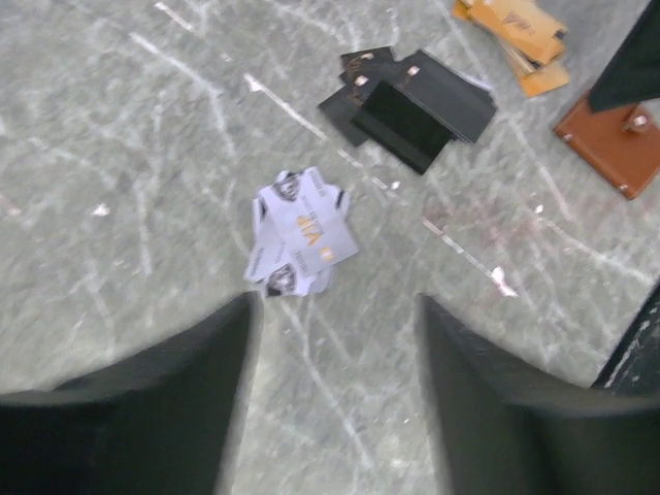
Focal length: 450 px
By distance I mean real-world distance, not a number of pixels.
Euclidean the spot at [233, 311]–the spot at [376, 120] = 0.32 metres.
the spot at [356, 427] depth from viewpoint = 0.37 metres.
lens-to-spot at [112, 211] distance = 0.39 metres.
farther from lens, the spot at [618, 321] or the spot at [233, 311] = The spot at [618, 321].
